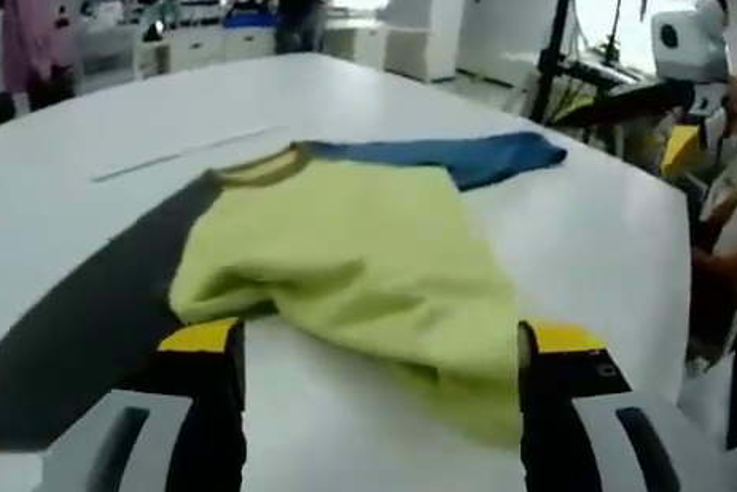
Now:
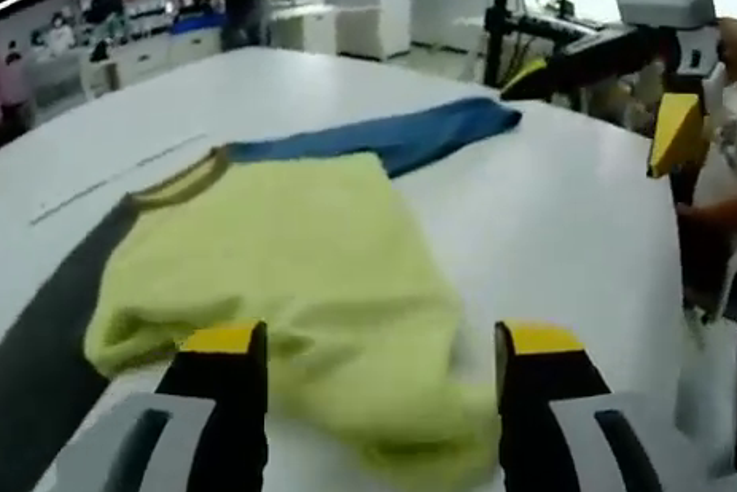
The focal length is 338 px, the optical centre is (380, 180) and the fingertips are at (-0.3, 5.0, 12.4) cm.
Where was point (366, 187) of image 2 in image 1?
[440, 195]
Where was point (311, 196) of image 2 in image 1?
[389, 196]
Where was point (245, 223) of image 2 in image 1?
[332, 211]
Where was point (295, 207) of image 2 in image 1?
[377, 204]
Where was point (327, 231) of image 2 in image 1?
[408, 227]
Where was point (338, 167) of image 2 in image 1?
[413, 176]
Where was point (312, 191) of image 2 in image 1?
[390, 193]
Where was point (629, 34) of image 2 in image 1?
[659, 84]
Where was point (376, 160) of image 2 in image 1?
[446, 174]
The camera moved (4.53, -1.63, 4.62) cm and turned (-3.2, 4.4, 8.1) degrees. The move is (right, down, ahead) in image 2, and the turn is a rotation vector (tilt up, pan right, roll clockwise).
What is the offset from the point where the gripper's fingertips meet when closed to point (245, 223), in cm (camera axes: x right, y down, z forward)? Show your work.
Match in image 1: (332, 211)
Lens distortion: too large to triangulate
Depth ≈ 26.0 cm
Right of the camera ≈ -11.0 cm
Down from the camera ≈ 3.5 cm
From the fingertips = (right, down, depth) − fingertips = (-11.0, 3.5, 26.0) − (-0.3, 5.0, 12.4) = (-10.7, -1.5, 13.6) cm
Is that point where the fingertips would close? no
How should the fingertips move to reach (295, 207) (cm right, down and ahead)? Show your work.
Match in image 1: (377, 204)
Lens distortion: small
With the camera's turn undone = (377, 204) rotated by (3.2, -4.4, -8.1) degrees = (353, 187)
Shift in x = 353 − 295 = 58 px
Pixels from centre = 353 − 380 = -27 px
Depth = (focal length × move right − pixels from centre × move ahead) / shift = (338 × 4.53 − (-27) × 4.62) / 58 = (1531.14 − (-124.74)) / 58 = 1655.88 / 58 = 28.5 cm
Right of the camera ≈ -7.4 cm
Down from the camera ≈ 2.3 cm
From the fingertips = (right, down, depth) − fingertips = (-7.4, 2.3, 28.5) − (-0.3, 5.0, 12.4) = (-7.1, -2.7, 16.1) cm
Is that point where the fingertips would close? no
